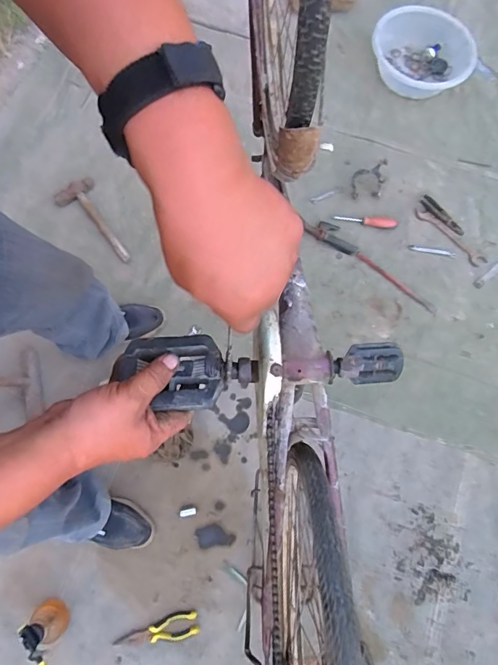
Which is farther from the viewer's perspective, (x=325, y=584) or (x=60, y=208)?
(x=60, y=208)

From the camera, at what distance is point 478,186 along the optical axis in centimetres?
131.3

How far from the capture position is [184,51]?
229 mm

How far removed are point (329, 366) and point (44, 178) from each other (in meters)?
1.196

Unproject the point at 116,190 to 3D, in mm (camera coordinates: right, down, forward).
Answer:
(-407, -439, 1340)

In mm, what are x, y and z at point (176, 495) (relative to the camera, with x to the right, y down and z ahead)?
(-179, 403, 1077)

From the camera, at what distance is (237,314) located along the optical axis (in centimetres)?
28.7

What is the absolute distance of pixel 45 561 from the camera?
1001 millimetres

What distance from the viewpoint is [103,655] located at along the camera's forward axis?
94.6 cm

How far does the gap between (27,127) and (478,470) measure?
1665 millimetres

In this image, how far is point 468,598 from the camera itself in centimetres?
100.7

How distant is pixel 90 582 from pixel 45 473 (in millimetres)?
865

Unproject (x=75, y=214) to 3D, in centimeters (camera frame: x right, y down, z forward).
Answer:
(-52.5, -35.6, 131.5)

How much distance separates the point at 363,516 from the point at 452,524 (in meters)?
0.215

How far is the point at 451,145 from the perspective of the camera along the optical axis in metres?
1.373

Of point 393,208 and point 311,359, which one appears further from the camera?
point 393,208

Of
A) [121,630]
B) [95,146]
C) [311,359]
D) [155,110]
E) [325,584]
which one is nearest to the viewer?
[155,110]

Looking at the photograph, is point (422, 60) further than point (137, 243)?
Yes

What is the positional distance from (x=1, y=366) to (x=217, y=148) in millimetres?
1015

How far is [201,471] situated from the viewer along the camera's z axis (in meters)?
1.105

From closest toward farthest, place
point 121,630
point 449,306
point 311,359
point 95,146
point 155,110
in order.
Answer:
point 155,110 → point 311,359 → point 121,630 → point 449,306 → point 95,146

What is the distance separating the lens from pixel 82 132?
1.399 meters

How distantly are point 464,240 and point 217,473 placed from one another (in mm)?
953
